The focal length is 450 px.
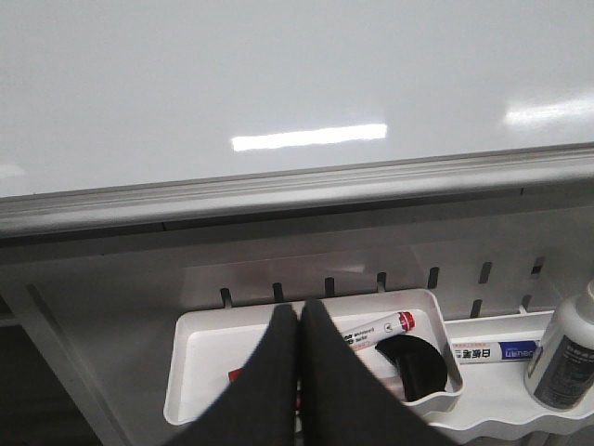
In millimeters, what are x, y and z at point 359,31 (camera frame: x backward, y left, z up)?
(-239, -31, 95)

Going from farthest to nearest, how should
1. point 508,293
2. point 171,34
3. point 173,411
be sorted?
point 508,293, point 173,411, point 171,34

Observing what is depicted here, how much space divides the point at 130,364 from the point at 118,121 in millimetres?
241

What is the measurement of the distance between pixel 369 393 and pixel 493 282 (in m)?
0.328

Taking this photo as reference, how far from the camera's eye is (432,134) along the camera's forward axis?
24.7 centimetres

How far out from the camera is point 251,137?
24.5 centimetres

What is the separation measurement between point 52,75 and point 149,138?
0.058 m

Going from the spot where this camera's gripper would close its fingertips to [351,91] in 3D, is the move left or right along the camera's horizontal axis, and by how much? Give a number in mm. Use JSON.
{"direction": "right", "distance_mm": 26}

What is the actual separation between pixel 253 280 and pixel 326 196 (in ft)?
0.408

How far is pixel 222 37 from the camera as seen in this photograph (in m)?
0.237

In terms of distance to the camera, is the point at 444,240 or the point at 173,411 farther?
the point at 444,240

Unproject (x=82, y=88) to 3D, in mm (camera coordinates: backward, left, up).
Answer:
(-240, 114, 65)

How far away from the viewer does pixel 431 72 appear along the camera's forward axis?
242 mm

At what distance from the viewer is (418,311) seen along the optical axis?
367 millimetres

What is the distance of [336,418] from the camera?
6.7cm

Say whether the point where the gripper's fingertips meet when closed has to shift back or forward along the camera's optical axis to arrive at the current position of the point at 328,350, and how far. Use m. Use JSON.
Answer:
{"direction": "back", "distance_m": 0.029}

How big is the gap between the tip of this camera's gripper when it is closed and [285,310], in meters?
0.014

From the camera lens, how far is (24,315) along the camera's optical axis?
0.343 m

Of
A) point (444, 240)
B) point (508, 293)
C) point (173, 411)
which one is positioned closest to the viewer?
point (173, 411)

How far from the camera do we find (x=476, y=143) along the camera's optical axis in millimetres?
248

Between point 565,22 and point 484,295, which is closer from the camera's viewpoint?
point 565,22

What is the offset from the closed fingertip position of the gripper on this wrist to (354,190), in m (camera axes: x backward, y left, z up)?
(-0.131, -0.029, 0.045)

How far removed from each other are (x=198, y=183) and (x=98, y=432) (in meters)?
0.329

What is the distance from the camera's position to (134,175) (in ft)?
0.809

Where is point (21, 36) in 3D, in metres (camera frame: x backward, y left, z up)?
(-0.237, 0.144, 0.091)

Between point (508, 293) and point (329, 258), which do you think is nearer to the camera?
point (329, 258)

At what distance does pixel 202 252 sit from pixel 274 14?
16.2 cm
